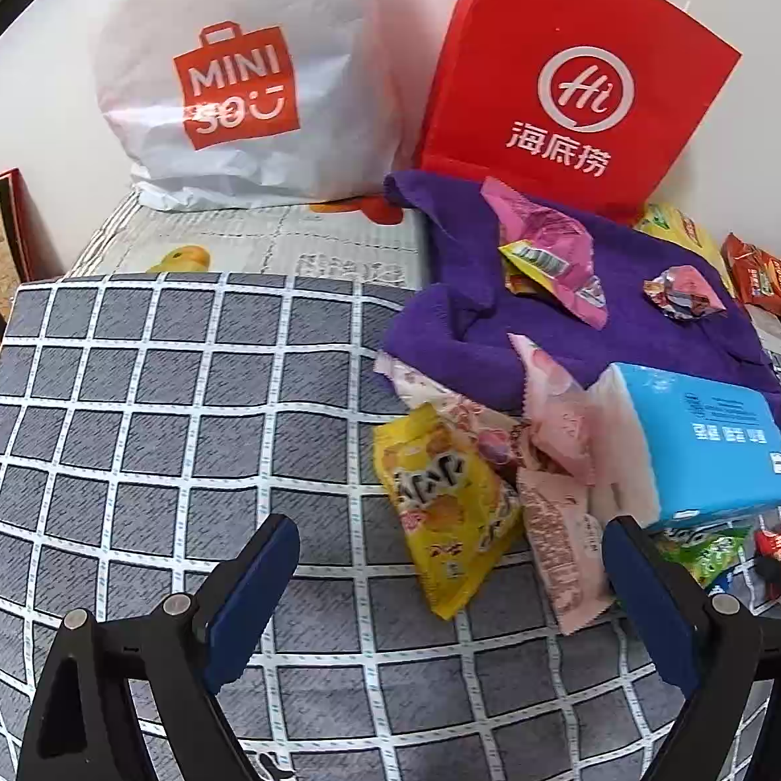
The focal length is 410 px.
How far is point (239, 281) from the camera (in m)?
0.213
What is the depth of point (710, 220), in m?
0.476
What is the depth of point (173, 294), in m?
0.195
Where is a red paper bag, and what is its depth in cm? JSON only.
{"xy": [576, 81], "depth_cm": 23.8}
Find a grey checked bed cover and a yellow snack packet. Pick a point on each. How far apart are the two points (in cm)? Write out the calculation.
Grey checked bed cover: at (146, 411), depth ≈ 16.7 cm
Yellow snack packet: at (445, 504), depth ≈ 15.2 cm
Offset in the image plane ≈ 15.9 cm
Depth offset = 16.7 - 15.2 = 1.5 cm
Straight-line distance = √(offset in the image plane² + depth offset²) = √(15.9² + 1.5²) = 16.0 cm
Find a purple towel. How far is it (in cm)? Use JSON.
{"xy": [655, 331], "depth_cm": 32.1}
